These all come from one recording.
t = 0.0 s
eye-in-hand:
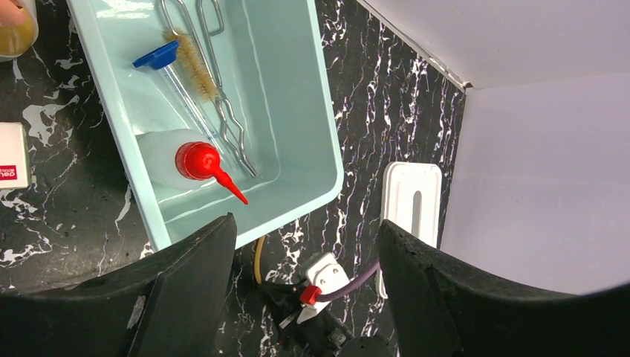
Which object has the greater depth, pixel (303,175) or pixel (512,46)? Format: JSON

{"estimate": "pixel (512,46)"}

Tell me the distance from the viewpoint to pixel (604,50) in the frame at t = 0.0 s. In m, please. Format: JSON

{"estimate_m": 0.630}

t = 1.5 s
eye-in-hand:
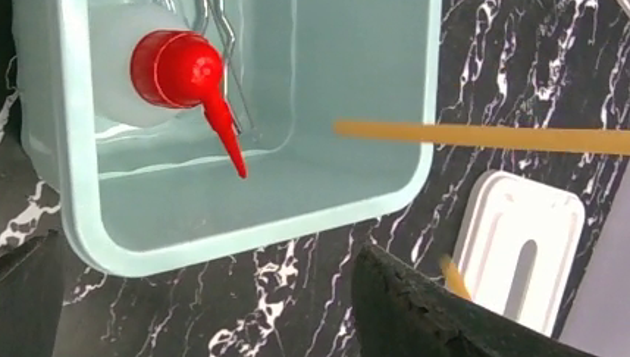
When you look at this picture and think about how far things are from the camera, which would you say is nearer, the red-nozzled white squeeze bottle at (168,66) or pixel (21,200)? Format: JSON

{"estimate": "red-nozzled white squeeze bottle at (168,66)"}

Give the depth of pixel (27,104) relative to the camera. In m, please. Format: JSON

{"estimate_m": 0.320}

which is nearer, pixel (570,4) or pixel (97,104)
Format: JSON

{"estimate": "pixel (97,104)"}

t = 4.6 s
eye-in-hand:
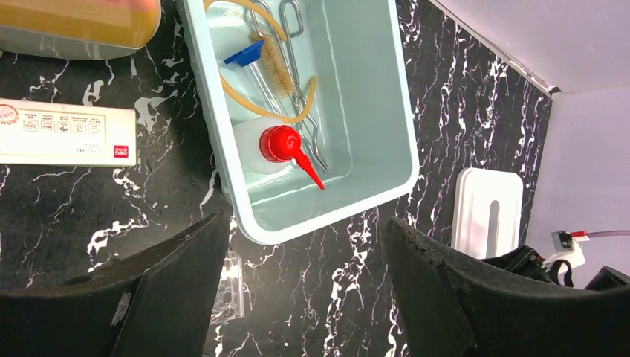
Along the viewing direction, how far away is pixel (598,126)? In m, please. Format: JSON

{"estimate_m": 0.733}

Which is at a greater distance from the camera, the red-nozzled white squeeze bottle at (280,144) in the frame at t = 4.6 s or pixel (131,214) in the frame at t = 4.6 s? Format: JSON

{"estimate": "pixel (131,214) in the frame at t = 4.6 s"}

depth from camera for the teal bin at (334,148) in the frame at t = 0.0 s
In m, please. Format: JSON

{"estimate_m": 0.361}

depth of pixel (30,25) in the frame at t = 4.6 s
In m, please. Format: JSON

{"estimate_m": 0.217}

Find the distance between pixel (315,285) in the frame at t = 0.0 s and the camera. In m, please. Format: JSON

{"estimate_m": 0.333}

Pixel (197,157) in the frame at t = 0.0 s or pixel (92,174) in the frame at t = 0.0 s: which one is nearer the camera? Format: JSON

{"estimate": "pixel (197,157) in the frame at t = 0.0 s"}

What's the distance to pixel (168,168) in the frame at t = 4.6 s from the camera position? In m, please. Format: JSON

{"estimate_m": 0.370}

